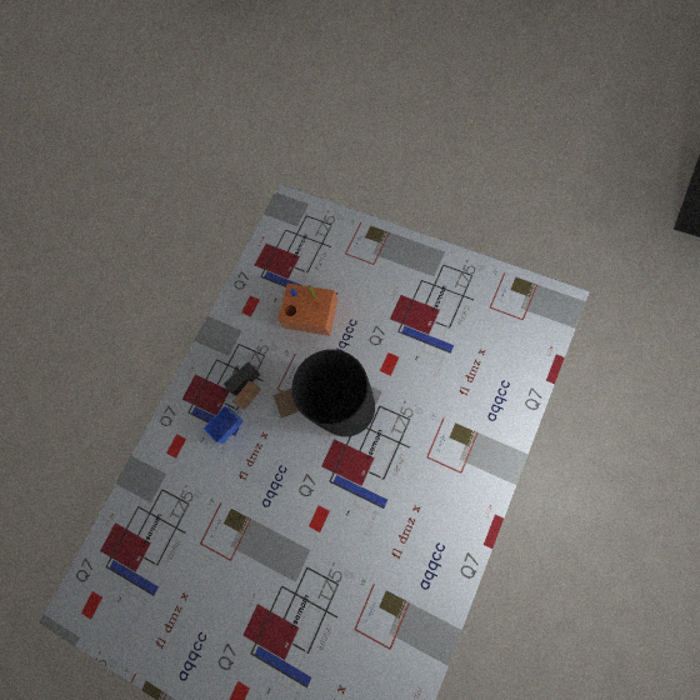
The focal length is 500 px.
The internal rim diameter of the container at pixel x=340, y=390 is 12.4 centimetres.
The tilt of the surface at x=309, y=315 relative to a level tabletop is 2°.
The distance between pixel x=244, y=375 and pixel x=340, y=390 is 20.3 centimetres.
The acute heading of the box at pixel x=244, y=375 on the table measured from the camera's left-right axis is 42°.
